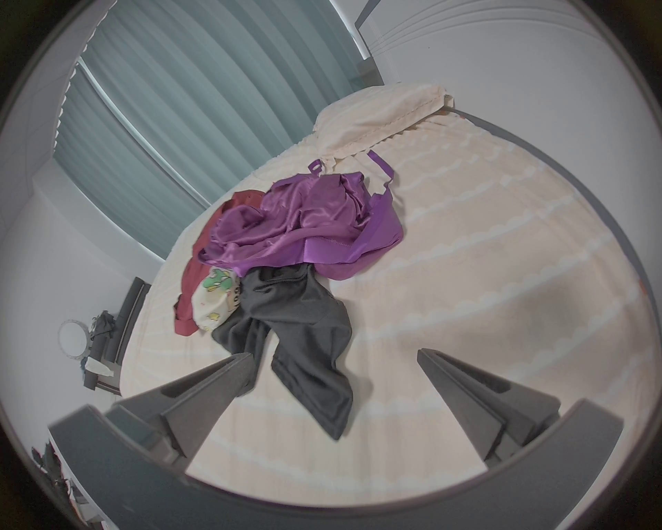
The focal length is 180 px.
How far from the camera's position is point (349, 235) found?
24.0cm

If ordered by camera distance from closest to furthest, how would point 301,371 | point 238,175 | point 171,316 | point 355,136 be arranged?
point 301,371 < point 355,136 < point 171,316 < point 238,175

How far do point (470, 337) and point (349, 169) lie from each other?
409 mm

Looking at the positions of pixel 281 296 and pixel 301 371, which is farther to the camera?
pixel 281 296

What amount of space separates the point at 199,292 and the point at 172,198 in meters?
2.027

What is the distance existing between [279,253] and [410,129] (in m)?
0.489

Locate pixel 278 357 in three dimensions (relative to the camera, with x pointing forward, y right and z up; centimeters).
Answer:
(21.2, -6.7, -12.0)

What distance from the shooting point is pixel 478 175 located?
0.221 metres

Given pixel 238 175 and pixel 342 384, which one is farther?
pixel 238 175

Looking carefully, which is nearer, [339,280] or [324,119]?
[339,280]

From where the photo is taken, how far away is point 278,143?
119.9 cm

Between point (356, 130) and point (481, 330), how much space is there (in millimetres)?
518

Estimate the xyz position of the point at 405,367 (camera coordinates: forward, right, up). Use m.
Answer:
(0.151, 0.074, -0.100)

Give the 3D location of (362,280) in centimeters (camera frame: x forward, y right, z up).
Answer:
(23.3, 4.3, -1.9)

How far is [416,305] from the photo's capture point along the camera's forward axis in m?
0.181

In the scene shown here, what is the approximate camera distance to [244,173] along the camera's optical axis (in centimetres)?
136.9

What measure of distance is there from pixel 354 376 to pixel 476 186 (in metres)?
0.315

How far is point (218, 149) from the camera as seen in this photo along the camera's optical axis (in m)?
1.158

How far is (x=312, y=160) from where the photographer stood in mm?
543

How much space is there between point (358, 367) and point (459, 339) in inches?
4.20

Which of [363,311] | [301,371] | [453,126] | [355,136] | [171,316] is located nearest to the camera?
[301,371]

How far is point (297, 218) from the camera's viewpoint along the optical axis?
0.878 feet

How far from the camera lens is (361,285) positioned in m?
0.229
